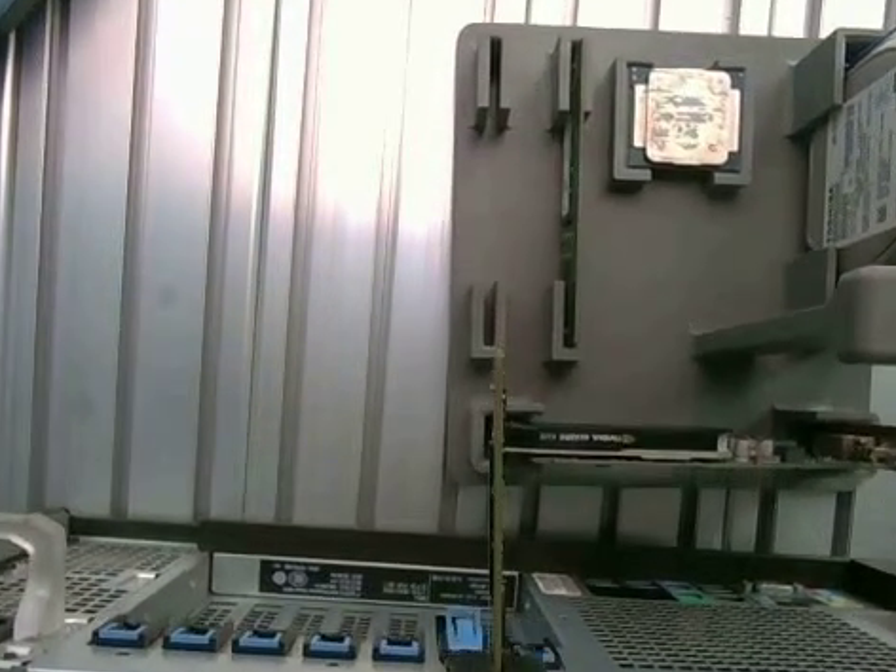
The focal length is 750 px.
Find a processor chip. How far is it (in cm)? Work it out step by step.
Position in the image: (693, 105)
Endpoints: (692, 69), (692, 166)
Apparent span = 166 - 69 = 97 px
Physical span ≈ 4.4 cm
Distance from the camera = focal length × physical span / apparent span = 750 × 4.4 / 97 = 34.0 cm
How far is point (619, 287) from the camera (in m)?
0.355
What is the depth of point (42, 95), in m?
0.347
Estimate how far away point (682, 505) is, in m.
0.371
